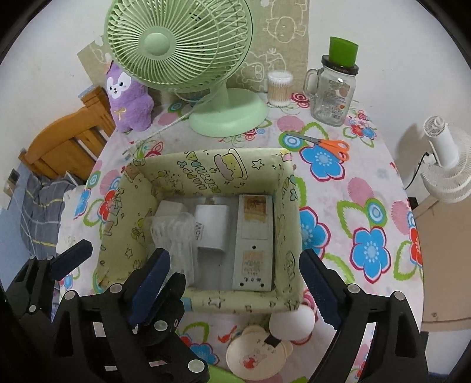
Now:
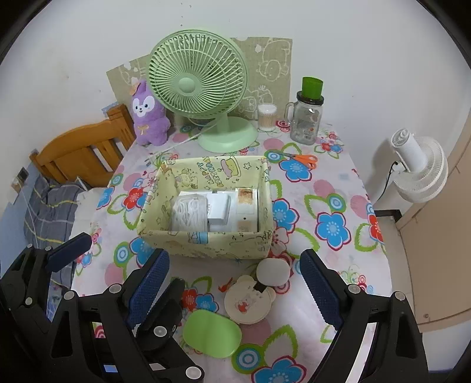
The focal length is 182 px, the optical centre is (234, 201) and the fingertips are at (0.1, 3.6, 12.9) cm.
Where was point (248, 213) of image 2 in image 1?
[260, 237]
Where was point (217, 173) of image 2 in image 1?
[210, 175]
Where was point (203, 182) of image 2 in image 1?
[191, 187]
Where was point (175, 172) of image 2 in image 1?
[148, 175]
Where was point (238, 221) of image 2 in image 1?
[245, 251]
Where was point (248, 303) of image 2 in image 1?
[257, 358]
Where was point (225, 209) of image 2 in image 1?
[224, 231]
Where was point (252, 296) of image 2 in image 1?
[262, 352]
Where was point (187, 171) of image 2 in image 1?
[165, 173]
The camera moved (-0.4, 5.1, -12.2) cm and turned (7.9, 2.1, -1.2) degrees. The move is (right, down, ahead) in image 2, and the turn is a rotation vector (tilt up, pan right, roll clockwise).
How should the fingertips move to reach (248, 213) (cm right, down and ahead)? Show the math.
In image 1: (260, 237)
Lens distortion: small
Corrected for the turn = (260, 237) rotated by (-7.9, -2.1, 1.2) degrees = (253, 264)
Shift in y = 264 - 213 = 51 px
Pixels from centre = 264 - 201 = 63 px
Depth = (focal length * move down - pixels from centre * move ahead) / shift = (182 * 5.1 - 63 * (-12.2)) / 51 = (928.2 - (-768.6)) / 51 = 1696.8 / 51 = 33.3 cm
Right of the camera ~ 2.7 cm
Down from the camera ~ 2.1 cm
From the fingertips = (right, down, depth) - fingertips = (2.7, 2.1, 33.3) - (0.1, 3.6, 12.9) = (2.6, -1.5, 20.4) cm
Between the fingers? no
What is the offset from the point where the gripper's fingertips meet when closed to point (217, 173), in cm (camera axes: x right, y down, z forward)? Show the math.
In image 1: (210, 175)
Lens distortion: small
Corrected for the turn = (210, 175) rotated by (-7.9, -2.1, 1.2) degrees = (204, 200)
Shift in y = 200 - 173 = 27 px
Pixels from centre = 200 - 201 = -1 px
Depth = (focal length * move down - pixels from centre * move ahead) / shift = (182 * 5.1 - (-1) * (-12.2)) / 27 = (928.2 - 12.2) / 27 = 916 / 27 = 33.9 cm
Right of the camera = (x - centre x) * depth / focal length = (217 - 234) * 33.9 / 182 = -3.2 cm
Down from the camera = (y - centre y) * depth / focal length = (173 - 201) * 33.9 / 182 = -5.2 cm
From the fingertips = (right, down, depth) - fingertips = (-3.2, -5.2, 33.9) - (0.1, 3.6, 12.9) = (-3.3, -8.8, 21.0) cm
Between the fingers? no
